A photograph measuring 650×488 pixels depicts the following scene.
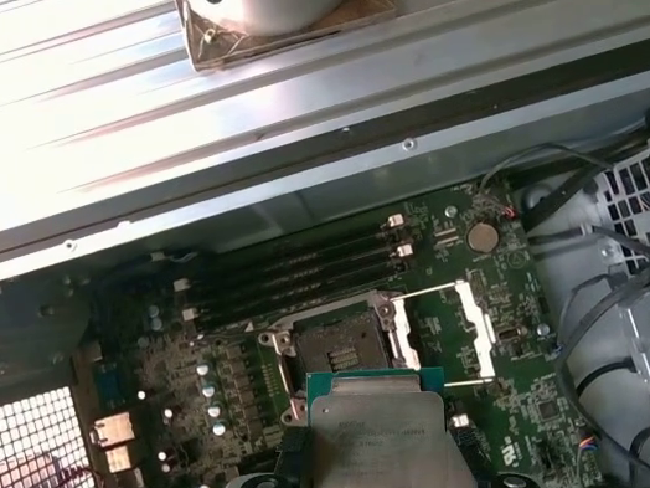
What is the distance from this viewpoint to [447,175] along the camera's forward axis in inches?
12.12

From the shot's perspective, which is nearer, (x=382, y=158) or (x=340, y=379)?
(x=340, y=379)

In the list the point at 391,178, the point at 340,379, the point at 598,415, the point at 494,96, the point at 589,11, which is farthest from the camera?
the point at 589,11

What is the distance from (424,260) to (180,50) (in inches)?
9.79

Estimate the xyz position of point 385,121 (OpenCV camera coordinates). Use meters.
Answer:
(0.024, -0.048, 0.192)

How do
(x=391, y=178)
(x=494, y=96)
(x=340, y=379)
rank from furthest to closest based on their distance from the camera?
(x=391, y=178), (x=494, y=96), (x=340, y=379)

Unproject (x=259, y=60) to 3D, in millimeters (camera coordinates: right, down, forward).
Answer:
(-49, -140, 383)

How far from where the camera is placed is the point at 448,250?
0.33 metres

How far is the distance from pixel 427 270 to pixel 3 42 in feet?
1.24

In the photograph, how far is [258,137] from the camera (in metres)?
0.38

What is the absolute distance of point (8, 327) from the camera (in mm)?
232

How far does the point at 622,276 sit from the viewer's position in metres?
0.33

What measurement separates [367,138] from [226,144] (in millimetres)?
211

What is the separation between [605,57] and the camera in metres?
0.19

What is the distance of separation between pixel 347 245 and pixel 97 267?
0.505ft

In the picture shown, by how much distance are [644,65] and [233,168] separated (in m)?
0.17

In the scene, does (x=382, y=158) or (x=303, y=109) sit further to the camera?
(x=303, y=109)

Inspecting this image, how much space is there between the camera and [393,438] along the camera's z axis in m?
0.15

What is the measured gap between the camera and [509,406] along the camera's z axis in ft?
1.05

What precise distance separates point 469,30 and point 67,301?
1.089 ft

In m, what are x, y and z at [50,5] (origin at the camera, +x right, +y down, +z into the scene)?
(-0.219, -0.190, 0.405)

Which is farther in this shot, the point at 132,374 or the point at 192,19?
the point at 192,19

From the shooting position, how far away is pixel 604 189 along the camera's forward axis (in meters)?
0.33
